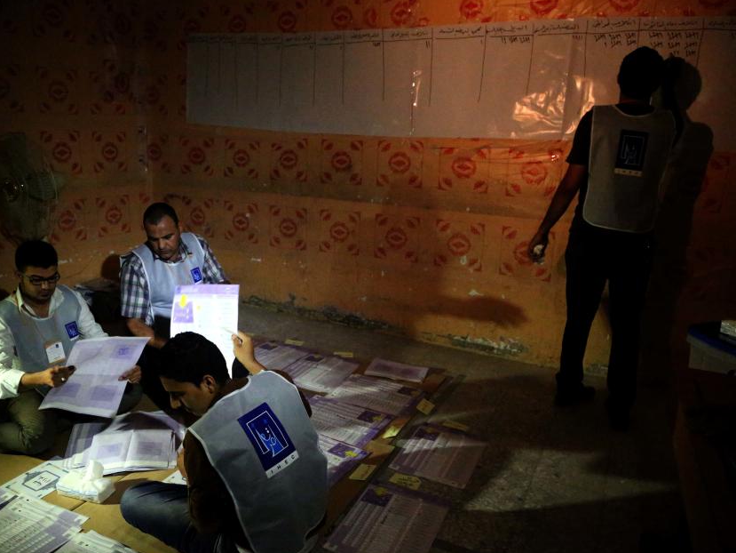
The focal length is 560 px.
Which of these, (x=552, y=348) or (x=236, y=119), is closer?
(x=552, y=348)

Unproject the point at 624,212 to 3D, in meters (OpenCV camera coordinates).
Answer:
(1.18, -0.30, 2.56)

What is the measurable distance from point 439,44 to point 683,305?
6.82ft

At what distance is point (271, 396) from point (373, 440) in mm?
1191

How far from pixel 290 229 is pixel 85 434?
6.79 feet

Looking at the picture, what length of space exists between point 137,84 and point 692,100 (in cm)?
388

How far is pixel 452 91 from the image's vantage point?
3433mm

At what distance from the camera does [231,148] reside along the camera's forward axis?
14.0 ft

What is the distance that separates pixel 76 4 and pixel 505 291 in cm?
353

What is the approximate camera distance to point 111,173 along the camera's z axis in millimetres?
4348

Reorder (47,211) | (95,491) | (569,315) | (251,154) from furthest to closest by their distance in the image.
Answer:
(251,154), (47,211), (569,315), (95,491)

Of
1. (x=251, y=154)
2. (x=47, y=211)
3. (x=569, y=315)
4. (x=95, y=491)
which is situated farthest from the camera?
(x=251, y=154)

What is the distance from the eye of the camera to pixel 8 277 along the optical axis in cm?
378

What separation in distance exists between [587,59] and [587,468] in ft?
7.02

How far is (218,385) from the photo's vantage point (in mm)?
1779

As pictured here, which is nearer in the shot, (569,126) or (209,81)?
(569,126)

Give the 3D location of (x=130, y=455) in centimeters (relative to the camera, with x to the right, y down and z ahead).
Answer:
(-102, 77, 239)

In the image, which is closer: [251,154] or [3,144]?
[3,144]

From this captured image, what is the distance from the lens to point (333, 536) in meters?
2.03

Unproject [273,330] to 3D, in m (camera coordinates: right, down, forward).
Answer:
(-0.68, 0.39, 4.03)

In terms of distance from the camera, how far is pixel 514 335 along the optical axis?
356 centimetres

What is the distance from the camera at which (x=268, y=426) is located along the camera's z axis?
154 centimetres

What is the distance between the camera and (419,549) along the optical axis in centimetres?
198
